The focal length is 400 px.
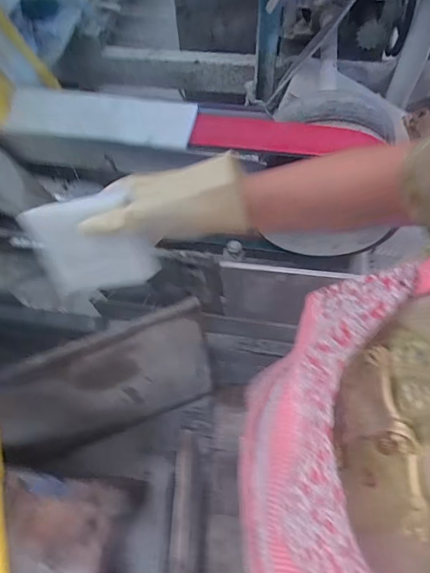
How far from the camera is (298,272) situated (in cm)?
74.5

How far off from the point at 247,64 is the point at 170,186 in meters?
0.980

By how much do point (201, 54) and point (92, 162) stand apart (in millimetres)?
696

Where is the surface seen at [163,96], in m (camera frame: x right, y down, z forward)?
(-0.169, -0.621, 1.291)

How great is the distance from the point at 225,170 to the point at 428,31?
97.5cm

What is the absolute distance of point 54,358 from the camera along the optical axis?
0.644 metres

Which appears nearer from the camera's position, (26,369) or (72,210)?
(72,210)

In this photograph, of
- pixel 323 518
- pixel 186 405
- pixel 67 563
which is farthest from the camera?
pixel 186 405

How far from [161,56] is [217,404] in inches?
41.13

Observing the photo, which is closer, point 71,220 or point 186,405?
point 71,220

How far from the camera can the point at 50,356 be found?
641 mm

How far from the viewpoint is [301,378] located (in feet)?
0.752

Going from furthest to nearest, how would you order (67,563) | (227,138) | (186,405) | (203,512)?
1. (186,405)
2. (203,512)
3. (227,138)
4. (67,563)

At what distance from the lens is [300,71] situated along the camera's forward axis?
994 mm

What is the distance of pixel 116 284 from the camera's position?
0.448 meters

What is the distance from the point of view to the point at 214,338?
108.8cm

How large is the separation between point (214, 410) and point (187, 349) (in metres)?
0.421

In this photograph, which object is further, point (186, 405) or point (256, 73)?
point (186, 405)

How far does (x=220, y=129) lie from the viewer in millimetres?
638

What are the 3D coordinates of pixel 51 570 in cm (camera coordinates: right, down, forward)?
(-14.7, 25.6, 35.6)

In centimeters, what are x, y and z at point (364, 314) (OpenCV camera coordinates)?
(7.5, 1.4, 19.8)

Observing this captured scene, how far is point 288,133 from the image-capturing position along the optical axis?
2.095ft

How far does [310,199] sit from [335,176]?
0.029m
